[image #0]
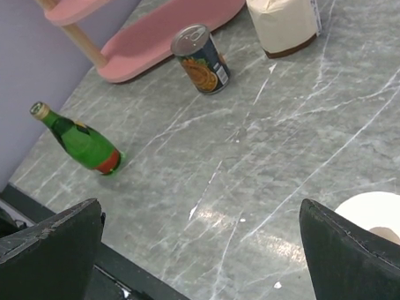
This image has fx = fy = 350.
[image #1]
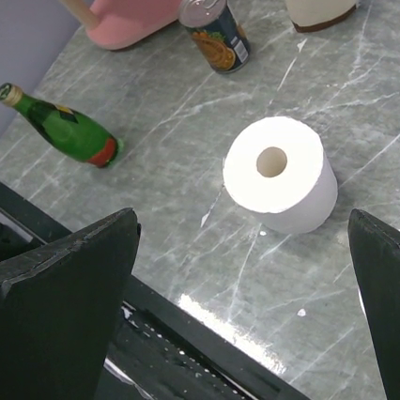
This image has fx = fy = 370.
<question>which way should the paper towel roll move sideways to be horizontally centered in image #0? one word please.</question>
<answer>left</answer>
